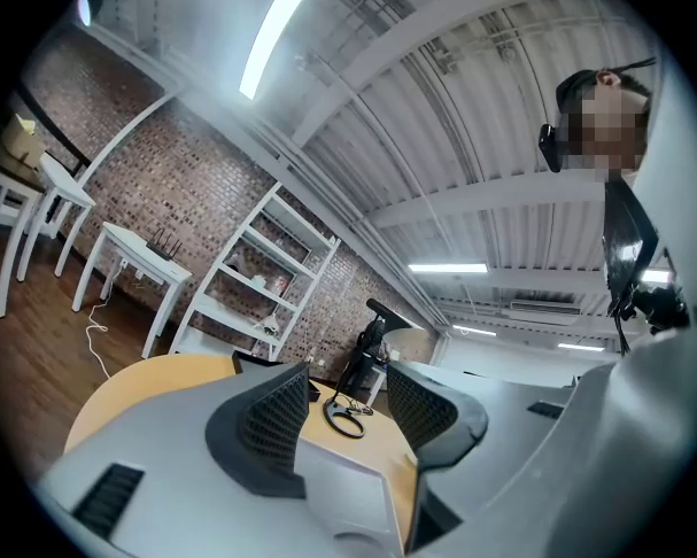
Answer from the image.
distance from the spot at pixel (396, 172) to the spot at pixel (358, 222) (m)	0.9
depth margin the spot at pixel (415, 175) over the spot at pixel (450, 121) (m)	0.8
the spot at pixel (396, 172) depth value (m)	2.0
